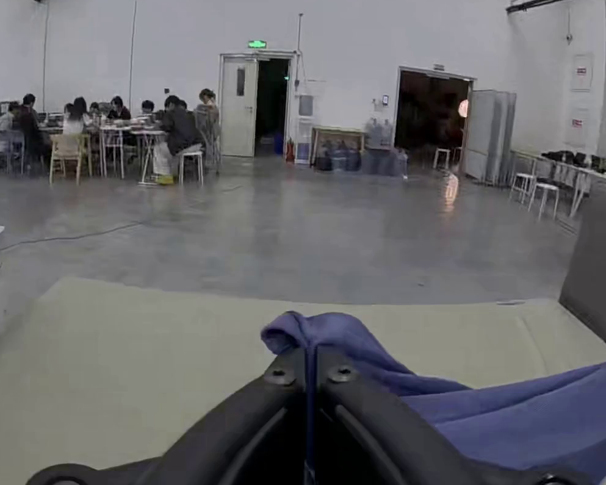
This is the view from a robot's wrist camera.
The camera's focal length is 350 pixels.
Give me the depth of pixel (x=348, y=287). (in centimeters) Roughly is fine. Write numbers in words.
Two hundred thirty-five centimetres.
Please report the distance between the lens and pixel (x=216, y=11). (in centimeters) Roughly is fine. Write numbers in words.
Five hundred sixty-three centimetres.
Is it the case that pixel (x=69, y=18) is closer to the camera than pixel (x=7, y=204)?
No.
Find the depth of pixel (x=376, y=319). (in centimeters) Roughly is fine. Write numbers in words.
One hundred eleven centimetres.
